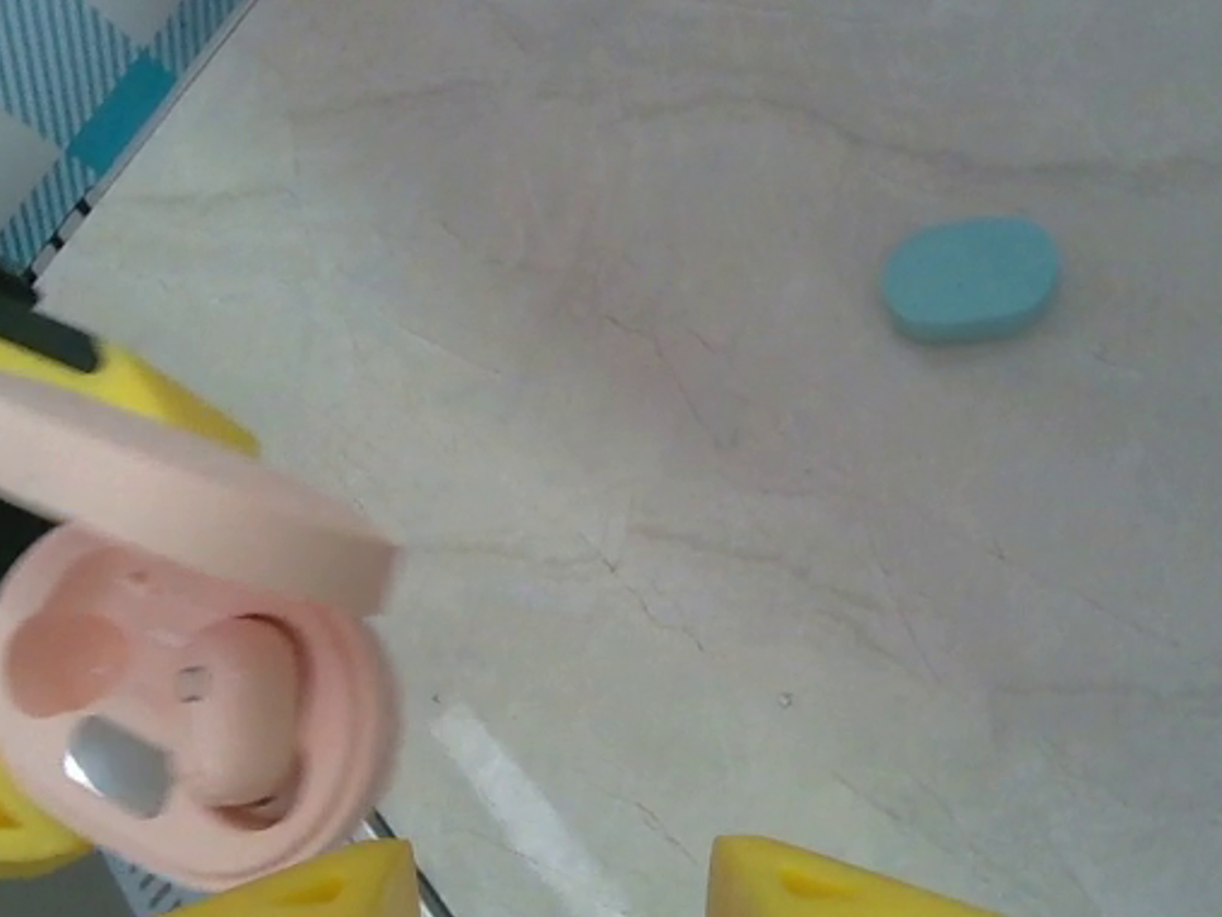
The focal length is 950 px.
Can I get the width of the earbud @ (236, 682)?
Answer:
1.3 centimeters.
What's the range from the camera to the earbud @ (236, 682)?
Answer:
10.6 centimeters.
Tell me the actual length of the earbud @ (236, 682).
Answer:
2.1 centimeters.
